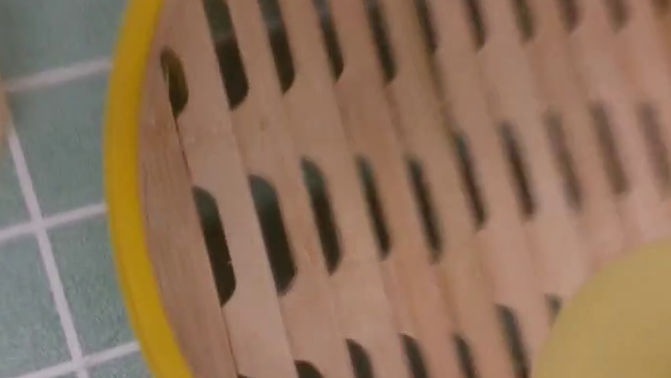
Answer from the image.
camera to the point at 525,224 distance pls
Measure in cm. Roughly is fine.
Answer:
I'd say 23 cm.
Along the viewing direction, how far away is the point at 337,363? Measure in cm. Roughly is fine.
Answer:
23 cm or so.
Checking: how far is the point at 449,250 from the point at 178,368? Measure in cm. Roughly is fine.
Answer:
8 cm
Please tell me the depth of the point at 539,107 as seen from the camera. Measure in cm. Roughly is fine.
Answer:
Around 24 cm.
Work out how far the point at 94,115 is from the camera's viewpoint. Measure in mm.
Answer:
253 mm, roughly.
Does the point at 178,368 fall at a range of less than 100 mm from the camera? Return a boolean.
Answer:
False
